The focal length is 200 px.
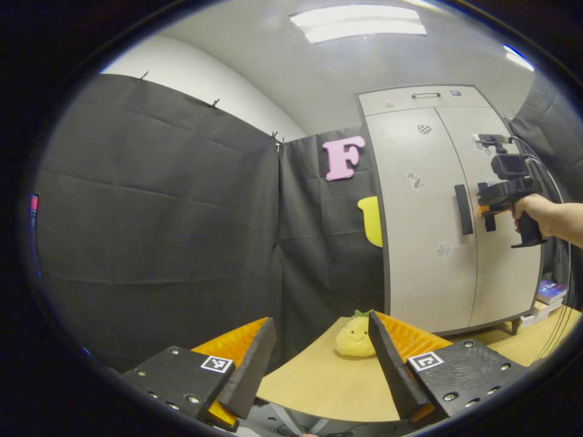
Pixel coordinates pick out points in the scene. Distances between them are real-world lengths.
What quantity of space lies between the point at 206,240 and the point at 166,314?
1.358 feet

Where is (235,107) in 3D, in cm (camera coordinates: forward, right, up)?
(153.0, -57.6, 120.3)

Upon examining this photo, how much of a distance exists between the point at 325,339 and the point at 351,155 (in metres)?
1.204

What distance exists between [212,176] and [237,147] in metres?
0.313

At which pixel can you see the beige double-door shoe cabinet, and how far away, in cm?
(435, 243), 41.4 cm

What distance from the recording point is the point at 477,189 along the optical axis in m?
0.351

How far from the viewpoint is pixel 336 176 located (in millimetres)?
1191

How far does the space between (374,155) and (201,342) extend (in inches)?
42.40

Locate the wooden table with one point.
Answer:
[320, 388]

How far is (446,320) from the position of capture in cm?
35.1

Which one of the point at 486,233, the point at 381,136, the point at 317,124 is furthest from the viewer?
the point at 317,124

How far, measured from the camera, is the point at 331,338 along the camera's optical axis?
704 millimetres

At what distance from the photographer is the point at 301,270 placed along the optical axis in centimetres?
120.6

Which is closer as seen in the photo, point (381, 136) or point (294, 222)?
point (381, 136)

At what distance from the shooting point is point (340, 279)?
1.094m

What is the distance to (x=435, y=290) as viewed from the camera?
15.51 inches

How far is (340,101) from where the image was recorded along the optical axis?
2141 mm

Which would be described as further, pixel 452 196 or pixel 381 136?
pixel 381 136

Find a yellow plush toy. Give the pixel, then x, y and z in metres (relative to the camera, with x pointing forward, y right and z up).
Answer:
(354, 336), at (0.536, 0.206, -0.472)

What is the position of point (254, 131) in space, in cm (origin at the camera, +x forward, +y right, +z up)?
(123.9, -28.4, 69.7)
